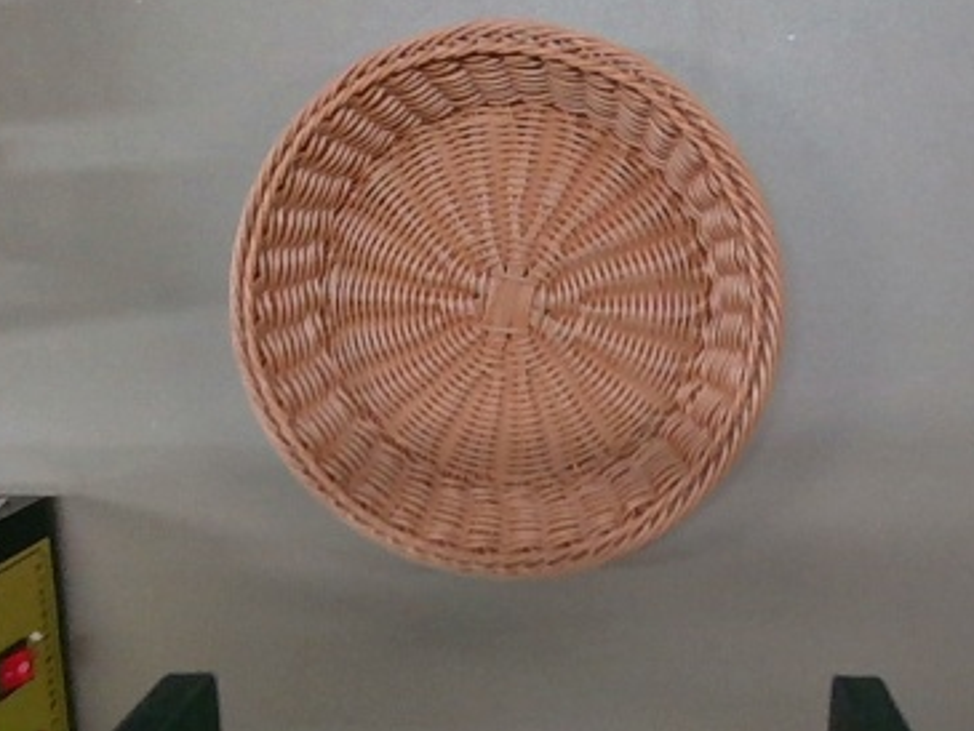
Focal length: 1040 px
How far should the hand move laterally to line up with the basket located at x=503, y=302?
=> 1.8 inches left, roughly.
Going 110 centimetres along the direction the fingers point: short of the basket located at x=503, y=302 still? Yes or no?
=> No
